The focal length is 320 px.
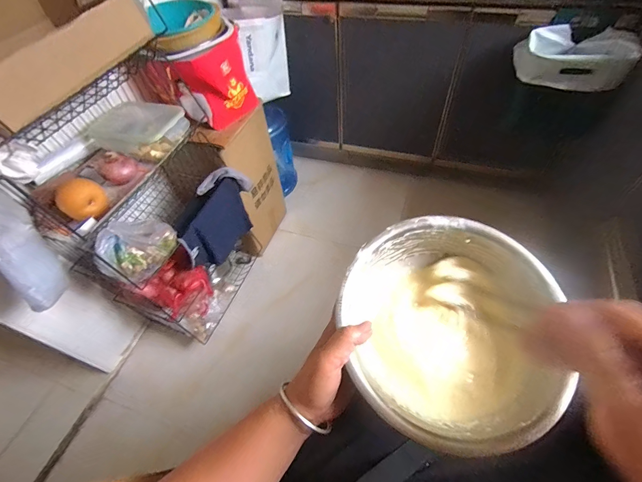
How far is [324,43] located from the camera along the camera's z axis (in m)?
1.086

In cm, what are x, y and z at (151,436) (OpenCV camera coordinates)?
(-50.8, 58.6, 95.6)

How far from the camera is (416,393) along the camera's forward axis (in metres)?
0.325

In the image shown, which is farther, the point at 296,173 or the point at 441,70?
the point at 296,173

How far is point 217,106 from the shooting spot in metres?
0.839

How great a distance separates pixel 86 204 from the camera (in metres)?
0.619

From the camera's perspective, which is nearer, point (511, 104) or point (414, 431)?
point (414, 431)

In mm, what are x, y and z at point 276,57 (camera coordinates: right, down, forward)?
(-140, -578, 1002)

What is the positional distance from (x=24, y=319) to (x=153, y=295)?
321 millimetres

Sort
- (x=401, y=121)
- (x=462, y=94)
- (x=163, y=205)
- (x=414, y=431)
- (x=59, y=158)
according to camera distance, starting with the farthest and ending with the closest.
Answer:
(x=401, y=121) > (x=462, y=94) > (x=163, y=205) > (x=59, y=158) > (x=414, y=431)

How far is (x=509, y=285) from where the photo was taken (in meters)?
0.344

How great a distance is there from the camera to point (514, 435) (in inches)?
10.43

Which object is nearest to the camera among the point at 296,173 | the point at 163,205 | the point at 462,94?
the point at 163,205

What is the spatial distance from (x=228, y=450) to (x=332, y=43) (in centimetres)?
117.6

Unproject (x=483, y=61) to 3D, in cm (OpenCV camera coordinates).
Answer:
(49.8, -55.2, 97.8)

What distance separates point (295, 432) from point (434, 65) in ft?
3.718

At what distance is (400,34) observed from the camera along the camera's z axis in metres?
1.024

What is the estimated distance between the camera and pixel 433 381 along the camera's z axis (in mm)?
331

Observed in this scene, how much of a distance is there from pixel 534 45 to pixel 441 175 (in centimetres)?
47.3

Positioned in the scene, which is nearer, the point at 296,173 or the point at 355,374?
the point at 355,374

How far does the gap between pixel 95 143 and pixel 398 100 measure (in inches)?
37.62

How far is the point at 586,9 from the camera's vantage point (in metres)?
0.787

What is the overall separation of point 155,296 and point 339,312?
785mm
